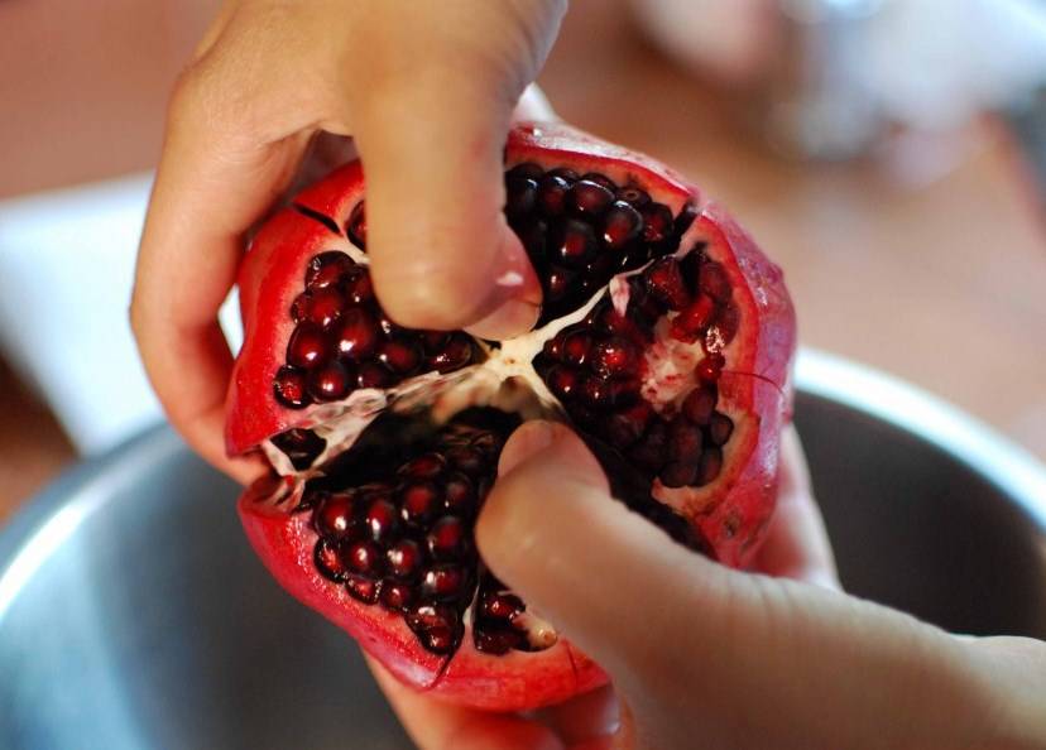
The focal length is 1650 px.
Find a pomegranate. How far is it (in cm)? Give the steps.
Pixel: (459, 397)
Edges: (252, 538), (772, 265)
Size in pixels = sqrt((772 - 252)^2 + (538 - 265)^2) = 587 px
True size ≈ 9.3 cm
Depth = focal length * true size / size in pixels = 1650 * 9.3 / 587 = 26.1 cm
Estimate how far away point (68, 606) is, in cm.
29.6
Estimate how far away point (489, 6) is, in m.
0.228
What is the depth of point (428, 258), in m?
0.214
